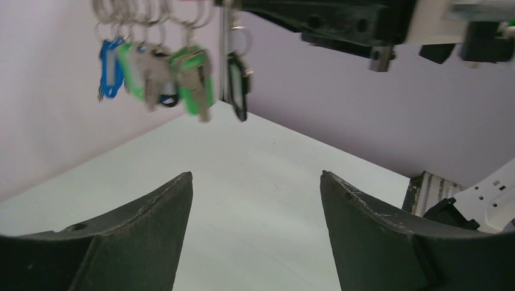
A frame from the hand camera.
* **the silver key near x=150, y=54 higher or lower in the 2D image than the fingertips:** higher
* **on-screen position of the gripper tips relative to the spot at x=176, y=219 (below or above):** above
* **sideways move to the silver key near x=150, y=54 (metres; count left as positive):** +0.069
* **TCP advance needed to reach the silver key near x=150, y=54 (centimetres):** 7.3
